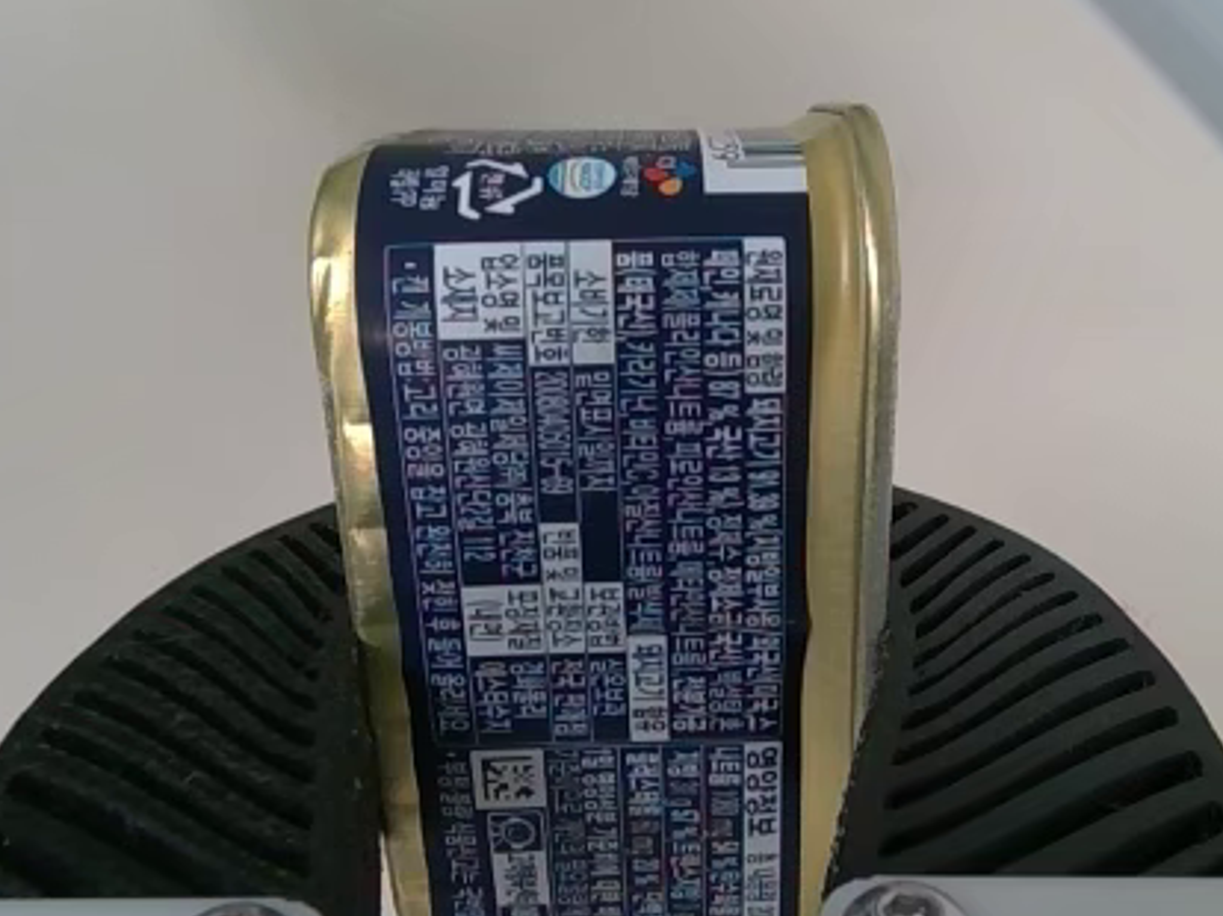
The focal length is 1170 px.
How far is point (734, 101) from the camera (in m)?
0.419
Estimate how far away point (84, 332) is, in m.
0.359
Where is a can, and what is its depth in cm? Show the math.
Pixel: (610, 562)
Edge pixels: (343, 569), (886, 538)
Size in pixels = √((886 − 343)² + (569 − 538)²) = 544 px
Actual size ≈ 4.5 cm
Distance = focal length × actual size ÷ size in pixels = 1170 × 4.5 ÷ 544 = 9.7 cm
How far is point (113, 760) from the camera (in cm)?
8.3
